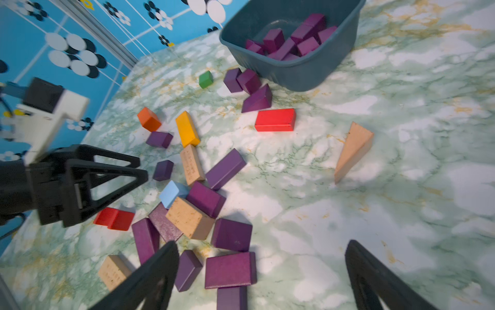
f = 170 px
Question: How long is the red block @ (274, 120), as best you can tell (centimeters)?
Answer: ~6 cm

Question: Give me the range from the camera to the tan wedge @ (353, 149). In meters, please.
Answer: ~0.18 m

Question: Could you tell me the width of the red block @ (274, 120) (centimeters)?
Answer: ~3 cm

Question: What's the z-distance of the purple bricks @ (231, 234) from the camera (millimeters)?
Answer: ~202 mm

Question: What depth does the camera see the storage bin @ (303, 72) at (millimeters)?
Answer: ~240 mm

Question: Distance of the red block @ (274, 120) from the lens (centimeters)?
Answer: ~26 cm

